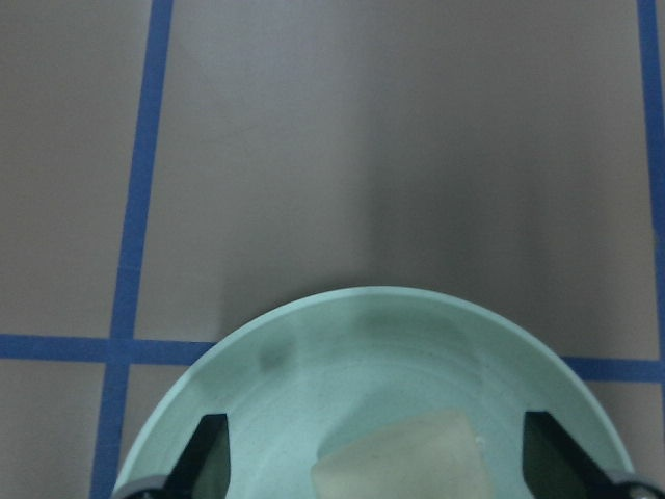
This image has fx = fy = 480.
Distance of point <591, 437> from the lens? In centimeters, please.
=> 18.1 cm
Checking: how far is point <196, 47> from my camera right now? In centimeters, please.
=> 21.5 cm
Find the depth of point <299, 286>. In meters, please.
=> 0.202 m
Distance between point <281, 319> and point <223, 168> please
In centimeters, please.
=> 7.3 cm
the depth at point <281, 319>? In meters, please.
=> 0.176 m
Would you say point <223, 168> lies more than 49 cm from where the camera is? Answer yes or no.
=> no
